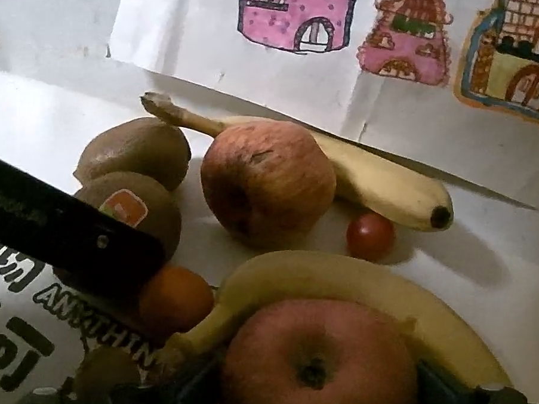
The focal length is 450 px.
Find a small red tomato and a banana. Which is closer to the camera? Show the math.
Small red tomato: pixel (370, 235), depth ≈ 23.4 cm
Banana: pixel (403, 195), depth ≈ 21.1 cm
Comparison: 21.1 < 23.4
Answer: banana
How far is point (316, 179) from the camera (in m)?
0.206
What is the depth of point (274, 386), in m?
0.118
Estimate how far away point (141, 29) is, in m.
0.261
